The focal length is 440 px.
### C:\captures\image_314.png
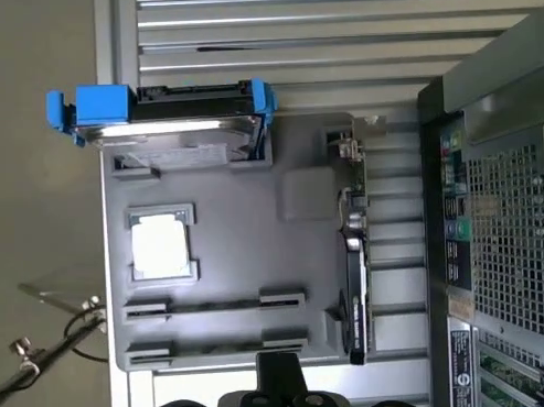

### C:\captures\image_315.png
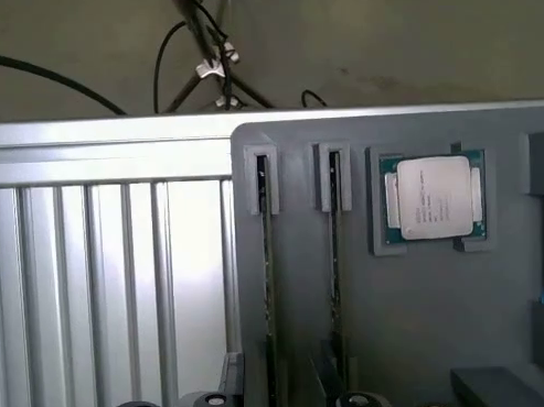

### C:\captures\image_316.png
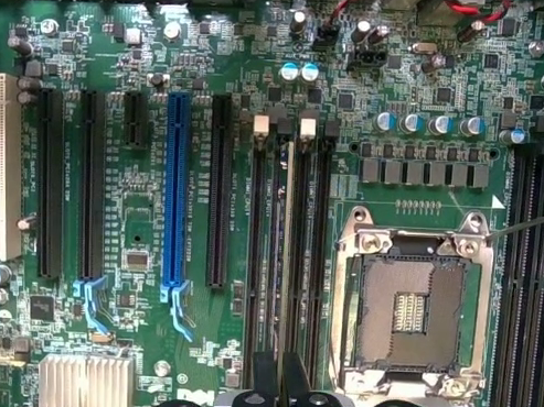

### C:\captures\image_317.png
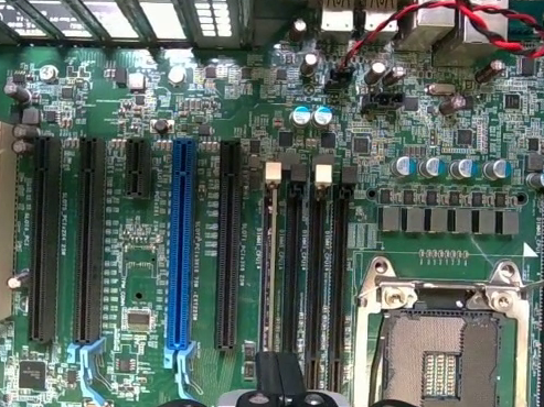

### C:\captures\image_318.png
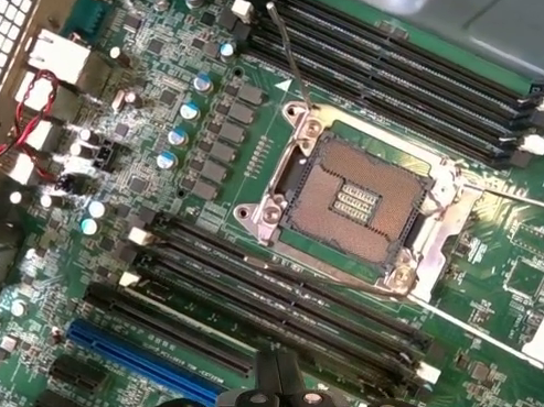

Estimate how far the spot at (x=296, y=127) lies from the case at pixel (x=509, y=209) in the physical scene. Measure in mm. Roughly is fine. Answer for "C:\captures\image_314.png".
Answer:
~173 mm
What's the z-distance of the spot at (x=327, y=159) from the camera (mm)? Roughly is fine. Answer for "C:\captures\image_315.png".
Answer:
~219 mm
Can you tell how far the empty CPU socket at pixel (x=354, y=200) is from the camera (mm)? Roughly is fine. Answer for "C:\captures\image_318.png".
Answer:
~216 mm
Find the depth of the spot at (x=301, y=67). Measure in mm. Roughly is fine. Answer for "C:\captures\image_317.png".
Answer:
~191 mm
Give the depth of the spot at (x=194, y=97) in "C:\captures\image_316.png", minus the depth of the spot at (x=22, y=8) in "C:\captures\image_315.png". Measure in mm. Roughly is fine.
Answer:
-868 mm
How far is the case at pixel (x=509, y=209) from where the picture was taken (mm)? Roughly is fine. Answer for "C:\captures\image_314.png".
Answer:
~286 mm
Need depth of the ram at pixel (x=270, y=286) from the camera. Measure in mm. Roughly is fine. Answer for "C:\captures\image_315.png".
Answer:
~233 mm
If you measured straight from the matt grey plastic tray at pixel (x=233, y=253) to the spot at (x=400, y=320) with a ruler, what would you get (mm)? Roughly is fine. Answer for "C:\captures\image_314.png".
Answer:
~156 mm
